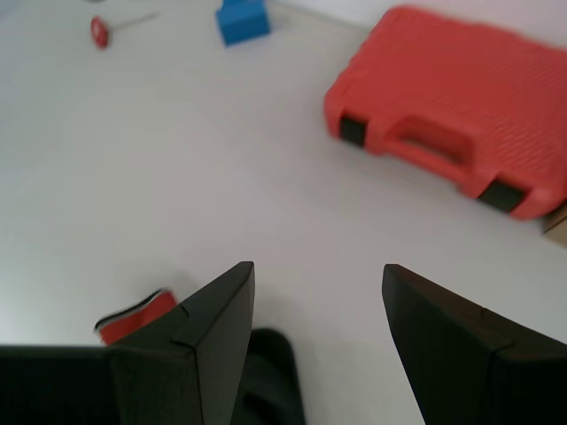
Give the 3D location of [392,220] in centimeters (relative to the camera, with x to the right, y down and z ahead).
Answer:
(11.3, 0.6, 37.6)

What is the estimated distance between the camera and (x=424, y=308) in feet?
0.26

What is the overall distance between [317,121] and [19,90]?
1.512 feet

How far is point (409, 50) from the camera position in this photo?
1.267 ft

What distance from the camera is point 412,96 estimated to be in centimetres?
36.2

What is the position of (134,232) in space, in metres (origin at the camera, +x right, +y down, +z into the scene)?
(-0.182, 0.021, 0.401)

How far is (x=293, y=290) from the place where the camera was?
35.7cm

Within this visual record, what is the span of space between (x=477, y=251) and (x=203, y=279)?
0.29 metres

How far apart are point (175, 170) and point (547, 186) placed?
0.40m

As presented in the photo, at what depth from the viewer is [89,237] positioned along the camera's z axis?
40.5 centimetres

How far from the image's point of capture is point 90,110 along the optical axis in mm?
483

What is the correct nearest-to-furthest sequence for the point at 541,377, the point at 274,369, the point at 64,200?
the point at 541,377
the point at 274,369
the point at 64,200

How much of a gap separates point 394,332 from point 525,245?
0.33m

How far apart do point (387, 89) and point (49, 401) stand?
1.281 feet

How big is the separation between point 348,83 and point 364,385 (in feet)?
1.02

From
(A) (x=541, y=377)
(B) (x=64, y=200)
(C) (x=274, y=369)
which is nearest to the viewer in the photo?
(A) (x=541, y=377)

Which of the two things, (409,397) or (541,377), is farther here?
(409,397)

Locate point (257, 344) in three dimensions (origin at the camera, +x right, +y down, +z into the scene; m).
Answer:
(-0.029, 0.120, 0.314)

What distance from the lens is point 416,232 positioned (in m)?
0.37

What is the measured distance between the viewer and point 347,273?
0.36 m

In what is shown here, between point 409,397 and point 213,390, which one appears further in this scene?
point 409,397

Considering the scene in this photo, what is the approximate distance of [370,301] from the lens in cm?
34.5

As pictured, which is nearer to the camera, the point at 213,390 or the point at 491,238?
the point at 213,390
